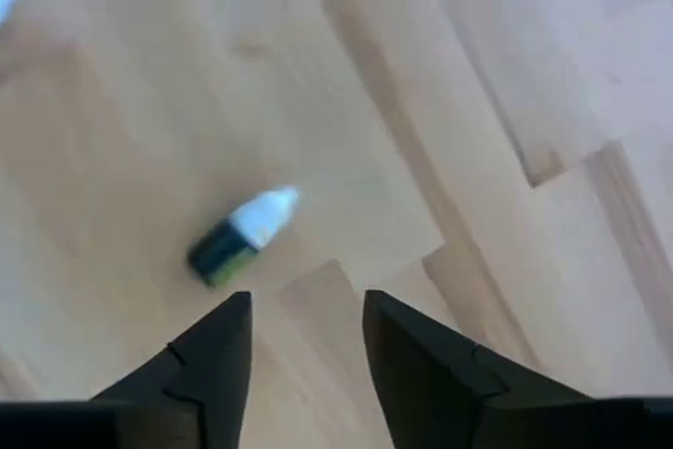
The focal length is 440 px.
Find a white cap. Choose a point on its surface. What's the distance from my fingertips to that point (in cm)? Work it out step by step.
Where the fingertips would meet: at (318, 314), depth ≈ 10.9 cm
White cap: at (265, 214), depth ≈ 16.7 cm
Ahead = object depth − fingertip depth = 16.7 − 10.9 = 5.8 cm
Right of the fingertips ≈ -1.5 cm
Down from the fingertips ≈ -2.8 cm
Straight-line distance = √(ahead² + right² + down²) = √(5.8² + (-1.5)² + (-2.8)²) = 6.6 cm
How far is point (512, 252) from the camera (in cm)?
18.8
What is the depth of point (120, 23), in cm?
16.0
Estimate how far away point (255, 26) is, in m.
0.165
